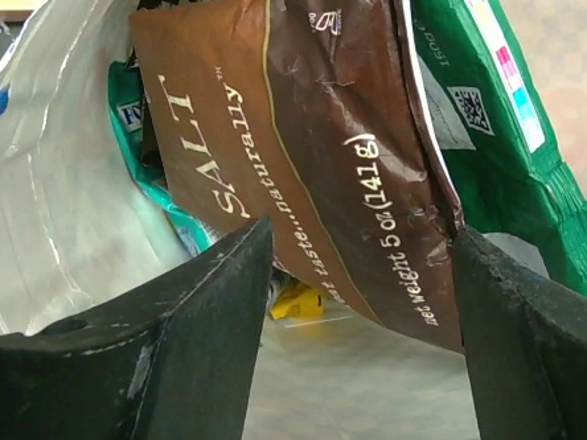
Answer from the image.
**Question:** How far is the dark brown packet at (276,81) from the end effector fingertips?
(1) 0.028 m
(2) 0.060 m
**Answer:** (2) 0.060 m

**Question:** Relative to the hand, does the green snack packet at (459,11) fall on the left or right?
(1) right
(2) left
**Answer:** (1) right

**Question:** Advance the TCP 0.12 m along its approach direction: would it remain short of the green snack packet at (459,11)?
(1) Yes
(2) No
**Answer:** (2) No

